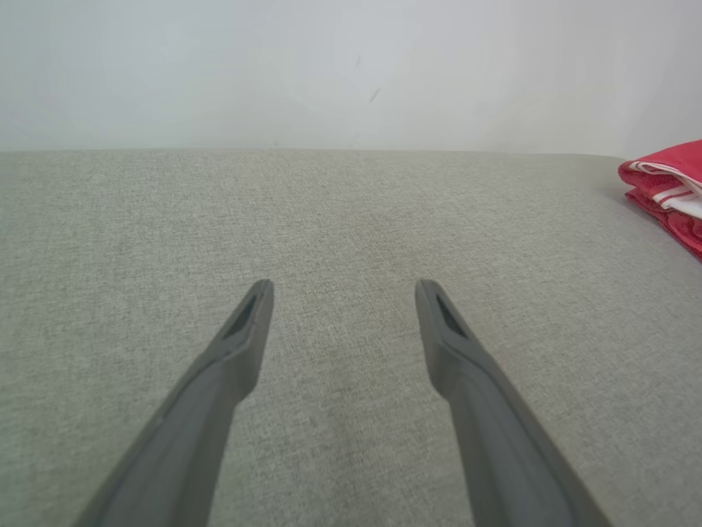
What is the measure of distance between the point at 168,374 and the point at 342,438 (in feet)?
0.206

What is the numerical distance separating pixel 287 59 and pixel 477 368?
392 millimetres

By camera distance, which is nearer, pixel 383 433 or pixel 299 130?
pixel 383 433

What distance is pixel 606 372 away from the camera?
6.75 inches

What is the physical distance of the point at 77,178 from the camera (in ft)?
0.638

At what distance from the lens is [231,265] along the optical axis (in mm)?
164

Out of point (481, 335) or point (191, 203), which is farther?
point (191, 203)

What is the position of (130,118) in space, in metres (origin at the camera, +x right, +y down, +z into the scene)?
(-0.224, -0.147, 0.348)

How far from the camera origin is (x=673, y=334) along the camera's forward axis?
20.7 centimetres

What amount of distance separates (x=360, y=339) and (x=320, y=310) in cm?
2.1

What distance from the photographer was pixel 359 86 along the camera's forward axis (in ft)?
1.394

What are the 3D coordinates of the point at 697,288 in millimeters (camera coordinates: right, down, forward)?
(251, 19, 258)

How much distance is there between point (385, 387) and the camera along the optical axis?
136 millimetres

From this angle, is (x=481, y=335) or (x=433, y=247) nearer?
(x=481, y=335)

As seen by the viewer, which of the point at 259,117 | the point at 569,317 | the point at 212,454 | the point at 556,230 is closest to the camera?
the point at 212,454

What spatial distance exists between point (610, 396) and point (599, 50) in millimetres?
594

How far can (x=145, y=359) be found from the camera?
12.2cm

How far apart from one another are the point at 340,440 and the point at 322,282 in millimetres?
71

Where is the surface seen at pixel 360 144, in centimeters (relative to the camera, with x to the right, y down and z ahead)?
(1.3, -16.2, 48.4)

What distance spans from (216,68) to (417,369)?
35.5 centimetres

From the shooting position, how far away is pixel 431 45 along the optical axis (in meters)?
0.427

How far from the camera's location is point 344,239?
19.8 centimetres

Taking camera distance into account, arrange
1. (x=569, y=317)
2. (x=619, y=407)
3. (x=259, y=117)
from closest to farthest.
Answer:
(x=619, y=407), (x=569, y=317), (x=259, y=117)
